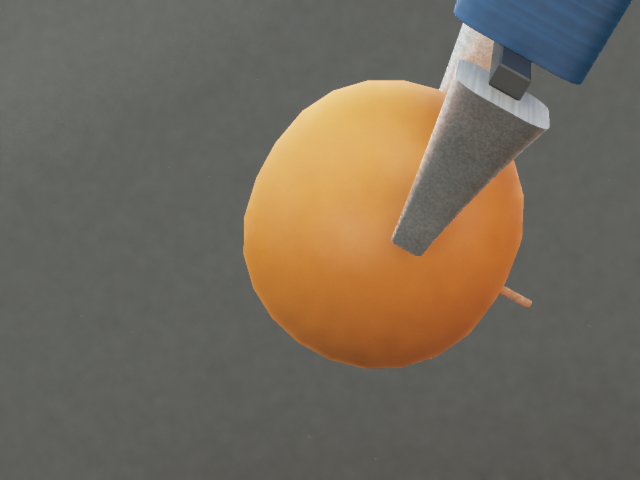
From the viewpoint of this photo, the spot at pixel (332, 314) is 42.4 cm away.
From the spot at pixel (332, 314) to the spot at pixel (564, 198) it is 41.3 cm.
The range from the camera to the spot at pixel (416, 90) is 43.8 cm.
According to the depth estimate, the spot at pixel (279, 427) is 57.6 cm from the camera.
